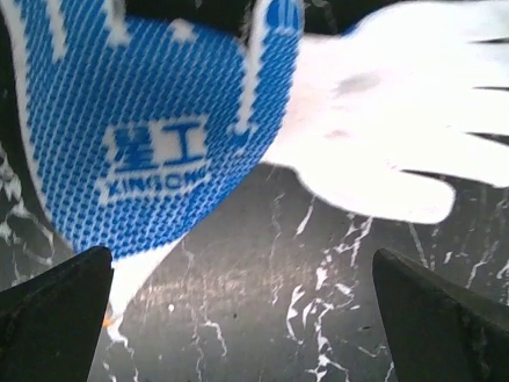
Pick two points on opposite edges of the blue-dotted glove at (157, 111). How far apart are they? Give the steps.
Actual span ≈ 11.7 cm
Edge pixels: (16, 78), (273, 139)
Span in pixels = √((273 - 16)² + (139 - 78)²) = 264 px
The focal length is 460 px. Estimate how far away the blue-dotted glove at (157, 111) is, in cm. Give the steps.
Depth = focal length × actual span / span in pixels = 460 × 11.7 / 264 = 20.4 cm
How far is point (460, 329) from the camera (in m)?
0.09
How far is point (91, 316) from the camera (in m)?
0.13
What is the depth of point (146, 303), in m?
0.25
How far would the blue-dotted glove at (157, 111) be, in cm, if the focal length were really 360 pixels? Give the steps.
Depth = focal length × actual span / span in pixels = 360 × 11.7 / 264 = 16.0 cm
